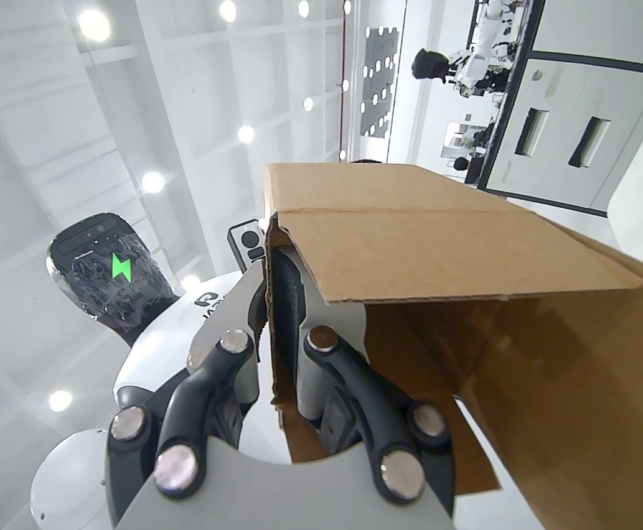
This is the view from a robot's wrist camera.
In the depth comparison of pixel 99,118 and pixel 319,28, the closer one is pixel 99,118.
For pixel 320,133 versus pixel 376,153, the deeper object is pixel 376,153.
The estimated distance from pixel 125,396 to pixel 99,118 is 11.5 feet.
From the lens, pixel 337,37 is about 19.9 feet away.
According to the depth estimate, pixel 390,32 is 20.2 feet from the camera.
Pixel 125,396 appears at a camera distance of 1.2 feet.
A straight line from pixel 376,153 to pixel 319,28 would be 9.9 feet long.
